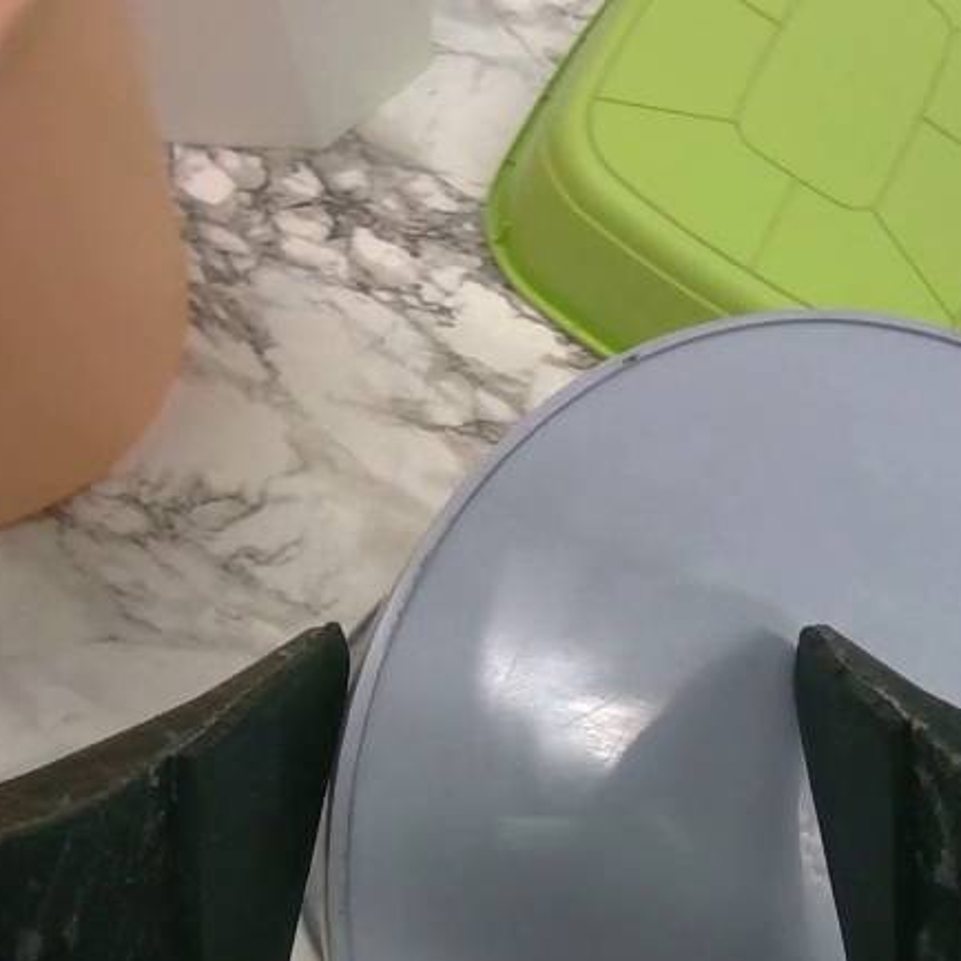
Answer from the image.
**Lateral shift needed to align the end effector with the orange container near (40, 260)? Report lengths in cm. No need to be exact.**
15 left

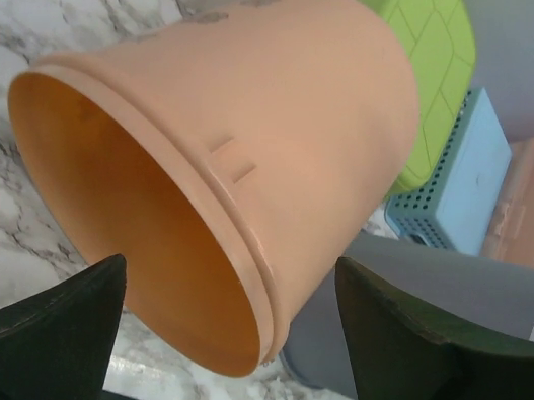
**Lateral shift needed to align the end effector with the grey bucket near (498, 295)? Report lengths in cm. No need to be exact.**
25 right

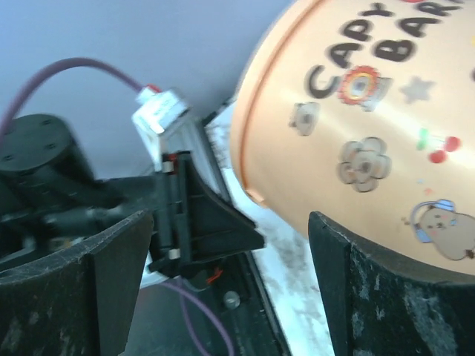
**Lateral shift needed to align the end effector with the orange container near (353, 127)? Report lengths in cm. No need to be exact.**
7 right

